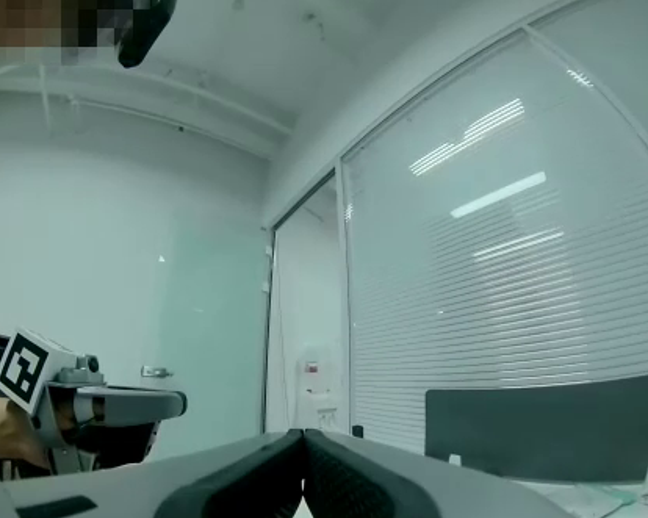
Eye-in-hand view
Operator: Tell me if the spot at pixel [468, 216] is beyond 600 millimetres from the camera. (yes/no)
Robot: Yes.
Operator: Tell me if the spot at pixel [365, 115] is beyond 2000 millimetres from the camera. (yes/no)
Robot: No.
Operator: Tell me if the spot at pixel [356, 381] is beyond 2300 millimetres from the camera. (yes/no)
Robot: No.
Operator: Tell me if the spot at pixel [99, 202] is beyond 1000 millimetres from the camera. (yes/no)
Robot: Yes.
